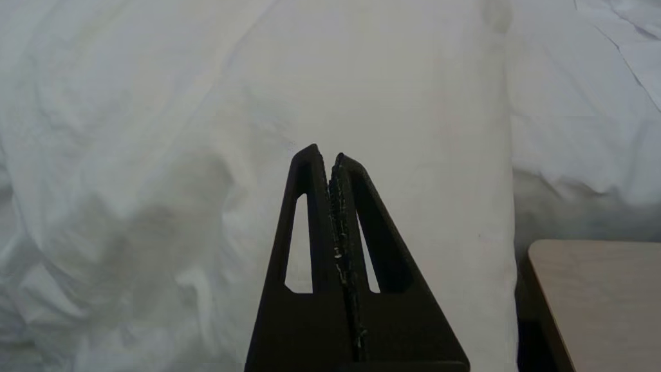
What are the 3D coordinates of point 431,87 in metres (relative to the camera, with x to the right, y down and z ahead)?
(0.072, -0.071, 0.305)

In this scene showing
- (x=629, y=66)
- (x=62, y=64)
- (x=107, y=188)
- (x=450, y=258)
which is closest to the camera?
(x=450, y=258)

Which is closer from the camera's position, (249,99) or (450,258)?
(450,258)

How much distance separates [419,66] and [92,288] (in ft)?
0.99

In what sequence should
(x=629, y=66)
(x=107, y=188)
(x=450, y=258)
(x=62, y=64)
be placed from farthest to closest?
1. (x=629, y=66)
2. (x=62, y=64)
3. (x=107, y=188)
4. (x=450, y=258)

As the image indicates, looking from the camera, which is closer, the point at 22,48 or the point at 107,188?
the point at 107,188

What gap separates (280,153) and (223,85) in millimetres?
77

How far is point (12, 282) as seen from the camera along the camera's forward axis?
13.70 inches

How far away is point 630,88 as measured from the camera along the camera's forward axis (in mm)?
382

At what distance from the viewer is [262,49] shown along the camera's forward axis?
0.32 meters

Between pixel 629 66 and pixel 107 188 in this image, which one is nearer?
pixel 107 188

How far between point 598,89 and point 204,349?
390 millimetres

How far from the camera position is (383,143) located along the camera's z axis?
280 mm

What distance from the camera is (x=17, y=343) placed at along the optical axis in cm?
42.7

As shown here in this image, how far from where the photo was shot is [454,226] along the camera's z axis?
0.27 meters

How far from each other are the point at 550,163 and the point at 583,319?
0.13m

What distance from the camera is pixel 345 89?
30.1 centimetres

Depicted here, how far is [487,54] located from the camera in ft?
1.04

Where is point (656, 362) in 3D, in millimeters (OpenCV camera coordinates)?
(205, 111, 279)

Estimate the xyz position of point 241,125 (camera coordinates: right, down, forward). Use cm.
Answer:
(-6.4, -4.3, 29.3)

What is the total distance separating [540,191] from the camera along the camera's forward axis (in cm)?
36.2

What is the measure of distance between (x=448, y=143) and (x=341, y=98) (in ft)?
0.26

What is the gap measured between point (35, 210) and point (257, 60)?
8.45 inches
